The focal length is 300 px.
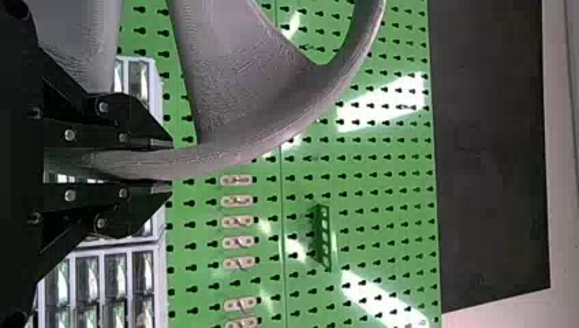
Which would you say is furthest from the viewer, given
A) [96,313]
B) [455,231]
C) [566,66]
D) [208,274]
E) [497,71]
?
[566,66]

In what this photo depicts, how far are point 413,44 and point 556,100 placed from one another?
0.752 m

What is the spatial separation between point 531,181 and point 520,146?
139 mm

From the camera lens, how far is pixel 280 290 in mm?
732

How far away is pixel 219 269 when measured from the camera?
68.9 cm

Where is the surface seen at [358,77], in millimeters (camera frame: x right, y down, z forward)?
(189, -251, 825)

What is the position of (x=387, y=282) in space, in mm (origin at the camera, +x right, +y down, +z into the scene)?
(269, 323, 823)

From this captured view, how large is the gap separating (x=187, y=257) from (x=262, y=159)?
28.7 centimetres

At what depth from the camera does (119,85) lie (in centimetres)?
50.3

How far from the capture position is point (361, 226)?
806 mm

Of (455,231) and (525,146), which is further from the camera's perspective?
(525,146)

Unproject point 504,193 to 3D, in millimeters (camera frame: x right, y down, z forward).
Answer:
(778, 97, 1065)

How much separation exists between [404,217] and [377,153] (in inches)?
8.04

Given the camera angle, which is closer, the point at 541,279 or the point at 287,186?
the point at 287,186

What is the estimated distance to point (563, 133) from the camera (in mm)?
1165

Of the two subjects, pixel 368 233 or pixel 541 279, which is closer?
pixel 368 233

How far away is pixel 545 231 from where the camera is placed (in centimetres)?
111.6

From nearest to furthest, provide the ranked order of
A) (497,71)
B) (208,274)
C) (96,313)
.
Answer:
(96,313) → (208,274) → (497,71)

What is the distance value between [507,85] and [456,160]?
38.0 centimetres

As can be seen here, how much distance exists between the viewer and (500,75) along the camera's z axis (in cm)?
108.0

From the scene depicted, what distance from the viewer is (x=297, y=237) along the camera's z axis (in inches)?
29.61

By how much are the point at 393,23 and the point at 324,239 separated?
658mm

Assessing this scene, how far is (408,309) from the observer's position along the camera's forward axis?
0.846 m
